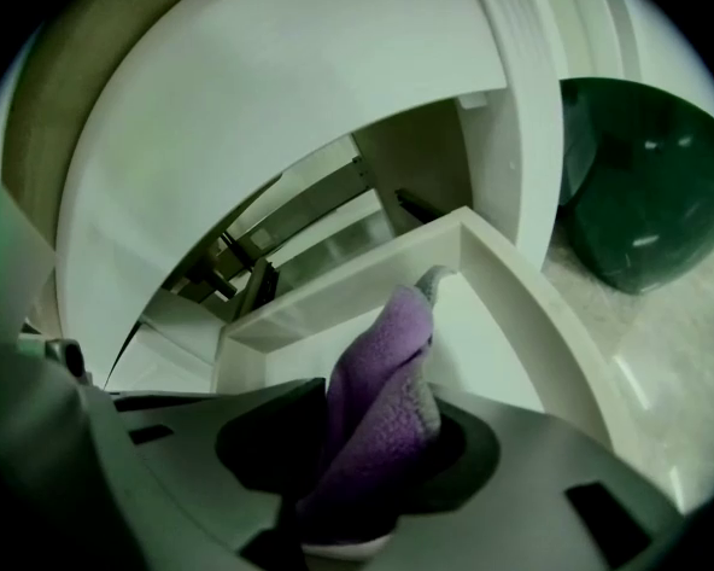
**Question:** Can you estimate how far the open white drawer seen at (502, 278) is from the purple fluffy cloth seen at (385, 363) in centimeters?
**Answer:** roughly 8.6cm

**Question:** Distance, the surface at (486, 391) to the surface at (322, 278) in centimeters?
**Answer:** roughly 14.5cm

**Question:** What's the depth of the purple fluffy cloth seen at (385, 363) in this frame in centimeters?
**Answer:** roughly 8.5cm

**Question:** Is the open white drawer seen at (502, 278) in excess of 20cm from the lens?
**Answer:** no

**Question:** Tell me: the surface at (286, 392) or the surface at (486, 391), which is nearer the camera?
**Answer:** the surface at (286, 392)

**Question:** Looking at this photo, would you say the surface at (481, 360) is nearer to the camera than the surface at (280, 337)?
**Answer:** yes

